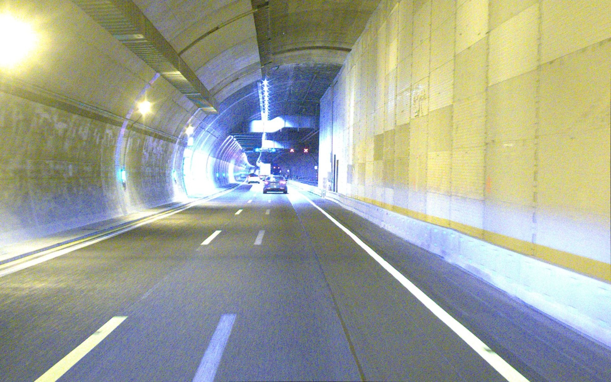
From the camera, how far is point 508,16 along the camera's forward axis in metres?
19.0

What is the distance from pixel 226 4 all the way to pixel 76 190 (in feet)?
26.6

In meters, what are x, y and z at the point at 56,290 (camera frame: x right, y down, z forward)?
(-3.25, 1.34, 14.33)

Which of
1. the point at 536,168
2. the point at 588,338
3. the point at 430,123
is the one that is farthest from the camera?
the point at 430,123

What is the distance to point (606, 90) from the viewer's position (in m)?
12.8

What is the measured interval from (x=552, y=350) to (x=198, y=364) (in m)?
3.14

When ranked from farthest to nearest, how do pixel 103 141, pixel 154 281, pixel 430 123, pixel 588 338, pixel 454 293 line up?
pixel 103 141
pixel 430 123
pixel 154 281
pixel 454 293
pixel 588 338

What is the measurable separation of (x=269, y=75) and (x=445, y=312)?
50.4 m

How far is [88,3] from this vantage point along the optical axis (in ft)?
73.2

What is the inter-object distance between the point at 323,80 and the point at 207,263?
59.7 m

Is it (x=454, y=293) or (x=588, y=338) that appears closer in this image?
(x=588, y=338)

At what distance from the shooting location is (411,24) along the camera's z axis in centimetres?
3486

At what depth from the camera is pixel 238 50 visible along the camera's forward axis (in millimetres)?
44973

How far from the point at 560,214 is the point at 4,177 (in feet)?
38.2

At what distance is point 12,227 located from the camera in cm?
2152

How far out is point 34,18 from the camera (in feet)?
66.4

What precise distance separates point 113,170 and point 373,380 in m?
27.7

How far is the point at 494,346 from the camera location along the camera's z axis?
9.89 metres

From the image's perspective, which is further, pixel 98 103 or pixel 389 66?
pixel 389 66

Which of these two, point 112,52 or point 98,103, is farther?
point 98,103

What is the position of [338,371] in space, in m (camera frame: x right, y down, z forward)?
(0.27, 1.43, 8.47)

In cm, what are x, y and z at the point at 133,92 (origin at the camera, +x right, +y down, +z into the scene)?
(-537, -299, 3452)

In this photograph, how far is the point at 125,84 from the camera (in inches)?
1274
